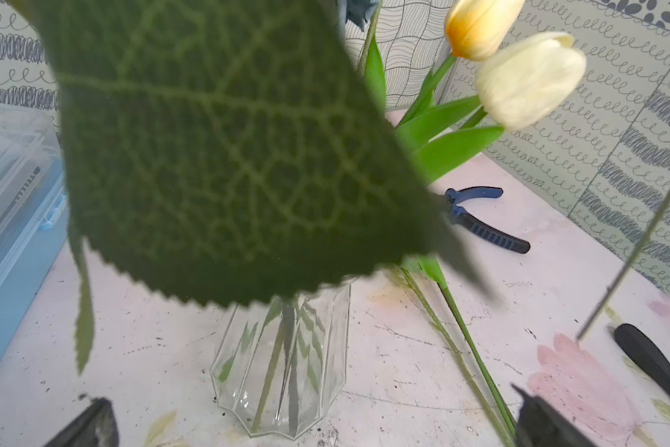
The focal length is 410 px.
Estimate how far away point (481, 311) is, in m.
0.459
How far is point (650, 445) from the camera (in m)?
0.380
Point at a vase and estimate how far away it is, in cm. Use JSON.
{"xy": [279, 363], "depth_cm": 27.6}
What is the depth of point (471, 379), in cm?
39.3
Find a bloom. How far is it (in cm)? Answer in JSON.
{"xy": [532, 74], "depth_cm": 17.6}
